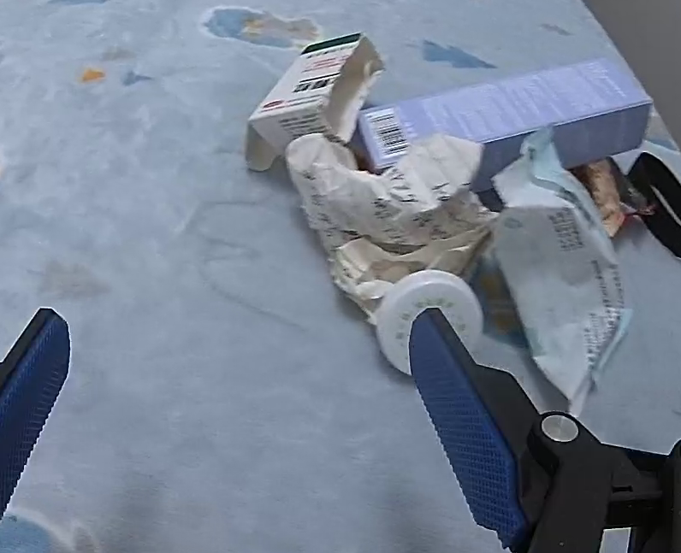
**Question:** Now determine: point (249, 85) or point (268, 240), which is farther from the camera?
**Answer:** point (249, 85)

**Question:** Find the depth of point (364, 191).
**Answer:** approx. 19.3 cm

**Question:** Could you estimate how much farther point (153, 108) is from the camera than point (235, 401)?
**Answer:** approx. 8.3 cm

**Question:** Point (182, 298) closer than 12 cm to the lens? (yes/no)
**Answer:** no

**Question:** What distance separates point (566, 279) from the camera?
**Answer:** approx. 19.7 cm

